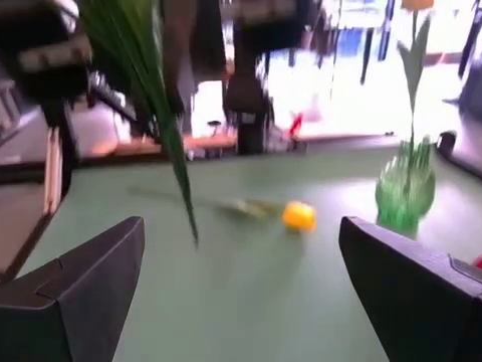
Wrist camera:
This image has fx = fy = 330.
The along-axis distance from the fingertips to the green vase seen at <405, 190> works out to 0.307 metres.
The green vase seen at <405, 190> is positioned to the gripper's right.
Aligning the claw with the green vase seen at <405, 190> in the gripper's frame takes 0.237 metres to the right and 0.113 metres down.
